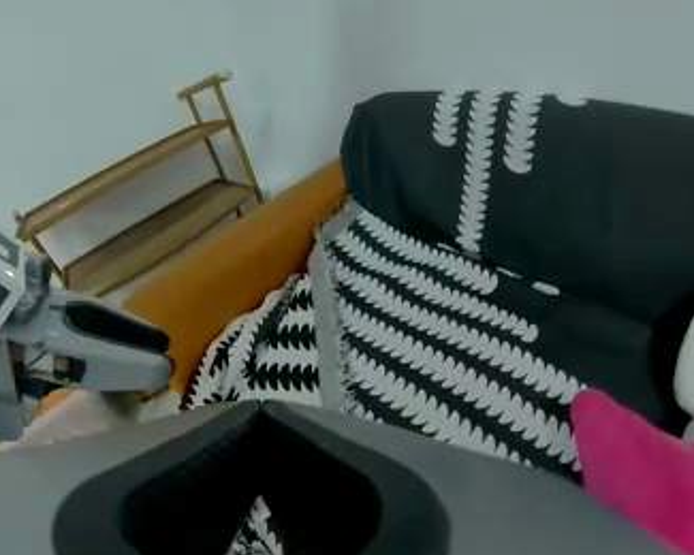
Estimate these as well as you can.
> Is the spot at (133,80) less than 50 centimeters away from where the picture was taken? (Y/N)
N
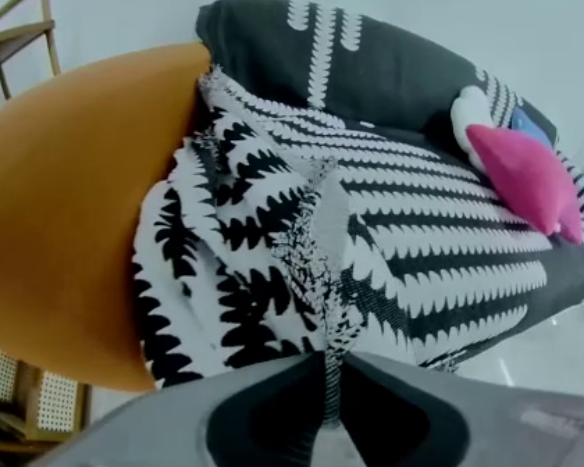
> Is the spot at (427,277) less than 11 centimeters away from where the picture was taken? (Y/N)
N
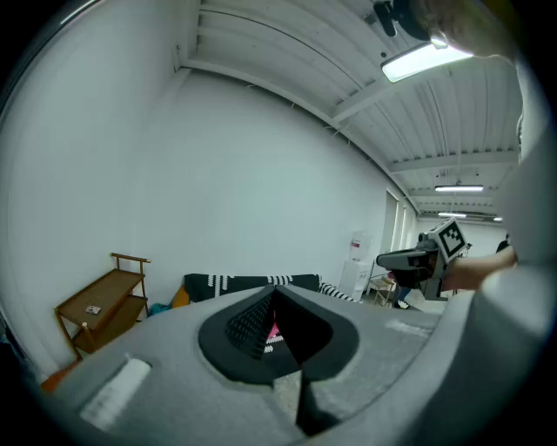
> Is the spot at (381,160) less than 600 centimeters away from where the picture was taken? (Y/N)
Y
